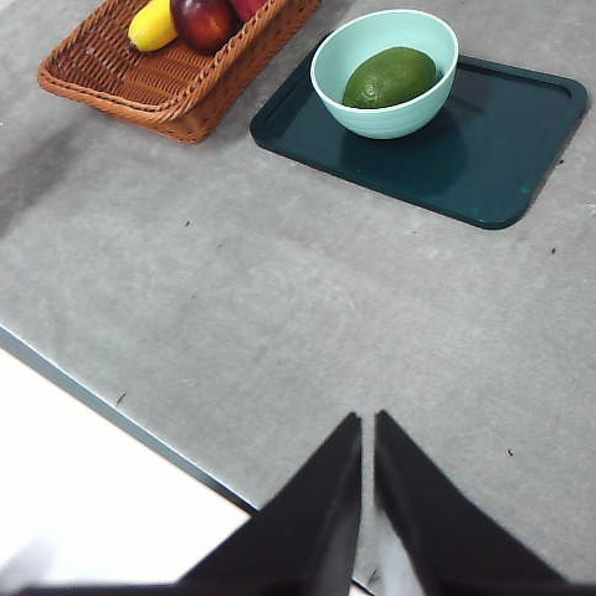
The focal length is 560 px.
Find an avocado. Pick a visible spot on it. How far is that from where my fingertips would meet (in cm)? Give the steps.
Where the fingertips would meet: pixel (369, 430), depth: about 12.3 cm
Avocado: pixel (389, 76), depth: about 44.5 cm
Ahead = object depth - fingertip depth = 44.5 - 12.3 = 32.2 cm
Right of the fingertips: about 1.8 cm
Down from the fingertips: about -20.4 cm
Total distance = sqrt(ahead^2 + right^2 + down^2) = sqrt(32.2^2 + 1.8^2 + (-20.4)^2) = 38.2 cm
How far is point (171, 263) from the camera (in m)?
0.458
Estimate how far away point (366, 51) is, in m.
0.484
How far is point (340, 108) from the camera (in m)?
0.430
